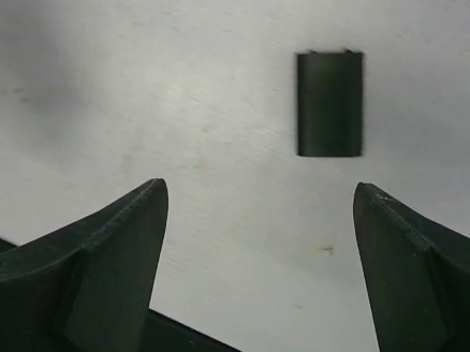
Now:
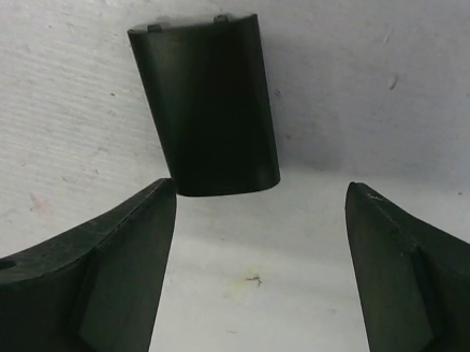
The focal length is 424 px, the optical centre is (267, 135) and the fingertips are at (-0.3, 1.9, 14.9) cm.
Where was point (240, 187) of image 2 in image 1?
[339, 153]
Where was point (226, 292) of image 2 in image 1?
[305, 260]
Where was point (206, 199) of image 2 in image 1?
[316, 160]
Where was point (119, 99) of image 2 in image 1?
[279, 93]
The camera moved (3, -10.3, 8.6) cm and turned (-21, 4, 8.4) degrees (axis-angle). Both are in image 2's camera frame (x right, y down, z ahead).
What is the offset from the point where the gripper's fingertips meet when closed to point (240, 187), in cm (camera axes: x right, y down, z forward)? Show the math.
Same point in image 1: (339, 153)
Lens distortion: small
Corrected for the turn = (339, 153) rotated by (21, -4, -8.4) degrees = (302, -16)
Shift in y = -16 - 187 = -203 px
Pixels from centre = -16 - 135 = -151 px
Depth = (focal length * move down - pixels from centre * move ahead) / shift = (424 * (-10.3) - (-151) * 8.6) / (-203) = (-4367.2 - (-1298.6)) / (-203) = -3068.6 / (-203) = 15.1 cm
Right of the camera = (x - centre x) * depth / focal length = (240 - 267) * 15.1 / 424 = -1.0 cm
Down from the camera = (y - centre y) * depth / focal length = (187 - 135) * 15.1 / 424 = 1.9 cm
From the fingertips = (right, down, depth) - fingertips = (-1.0, 1.9, 15.1) - (-0.3, 1.9, 14.9) = (-0.7, 0.0, 0.2) cm
Would the fingertips close on that exact spot? yes
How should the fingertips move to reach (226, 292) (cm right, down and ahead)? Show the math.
Same point in image 1: (305, 260)
Lens distortion: small
Corrected for the turn = (305, 260) rotated by (21, -4, -8.4) degrees = (280, 97)
Shift in y = 97 - 292 = -195 px
Pixels from centre = 97 - 135 = -38 px
Depth = (focal length * move down - pixels from centre * move ahead) / shift = (424 * (-10.3) - (-38) * 8.6) / (-195) = (-4367.2 - (-326.8)) / (-195) = -4040.4 / (-195) = 20.7 cm
Right of the camera = (x - centre x) * depth / focal length = (226 - 267) * 20.7 / 424 = -2.0 cm
Down from the camera = (y - centre y) * depth / focal length = (292 - 135) * 20.7 / 424 = 7.7 cm
From the fingertips = (right, down, depth) - fingertips = (-2.0, 7.7, 20.7) - (-0.3, 1.9, 14.9) = (-1.7, 5.8, 5.8) cm
Would the fingertips close on that exact spot? no
